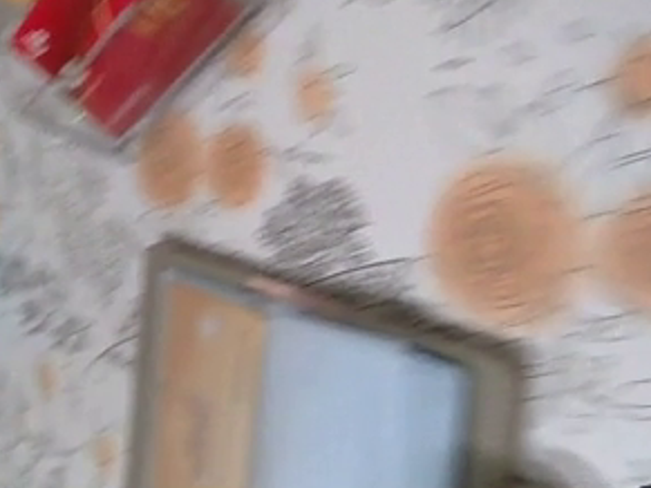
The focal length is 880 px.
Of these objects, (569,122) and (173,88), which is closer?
(569,122)

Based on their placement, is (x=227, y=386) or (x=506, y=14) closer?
(x=506, y=14)

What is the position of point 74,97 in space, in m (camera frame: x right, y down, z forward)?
(-0.095, -0.056, 0.321)

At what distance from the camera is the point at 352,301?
0.261 m

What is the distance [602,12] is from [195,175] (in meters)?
0.157

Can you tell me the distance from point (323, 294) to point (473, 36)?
88 mm

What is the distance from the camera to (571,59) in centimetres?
20.9

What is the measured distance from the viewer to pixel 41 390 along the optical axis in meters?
0.404

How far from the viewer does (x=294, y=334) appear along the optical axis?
26.4 centimetres

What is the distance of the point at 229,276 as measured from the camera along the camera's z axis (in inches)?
11.57

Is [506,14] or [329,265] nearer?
[506,14]

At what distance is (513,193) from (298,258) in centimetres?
7.9

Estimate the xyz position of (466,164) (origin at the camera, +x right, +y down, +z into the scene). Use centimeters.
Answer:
(3.5, -2.1, 23.0)

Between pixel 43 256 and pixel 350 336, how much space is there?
206 mm

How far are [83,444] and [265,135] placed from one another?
17.6cm

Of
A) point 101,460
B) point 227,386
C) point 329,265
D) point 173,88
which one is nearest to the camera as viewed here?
point 329,265

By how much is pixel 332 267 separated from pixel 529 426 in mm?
75

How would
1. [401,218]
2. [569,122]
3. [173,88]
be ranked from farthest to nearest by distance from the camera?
1. [173,88]
2. [401,218]
3. [569,122]

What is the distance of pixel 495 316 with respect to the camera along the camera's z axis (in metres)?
0.226

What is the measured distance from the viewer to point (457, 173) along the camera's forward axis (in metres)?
0.233

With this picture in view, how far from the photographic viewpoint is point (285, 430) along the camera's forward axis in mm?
265

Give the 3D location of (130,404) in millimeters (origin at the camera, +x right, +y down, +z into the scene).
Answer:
(-79, 64, 349)

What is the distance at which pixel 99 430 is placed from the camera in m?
0.366
